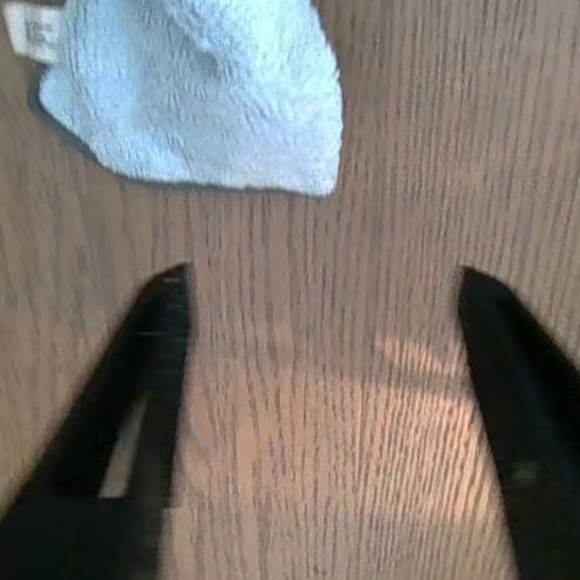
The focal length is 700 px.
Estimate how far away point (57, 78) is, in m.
0.279
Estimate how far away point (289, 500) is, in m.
0.393
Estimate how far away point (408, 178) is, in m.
0.299
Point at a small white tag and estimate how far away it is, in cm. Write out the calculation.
Pixel: (33, 29)
Opposite edges: (26, 56), (33, 3)
Span in the image = sqrt((33 - 26)**2 + (56 - 3)**2) = 53 px
Physical span ~ 2.0 cm
Distance = focal length * physical span / span in the image = 700 * 2.0 / 53 = 26.4 cm
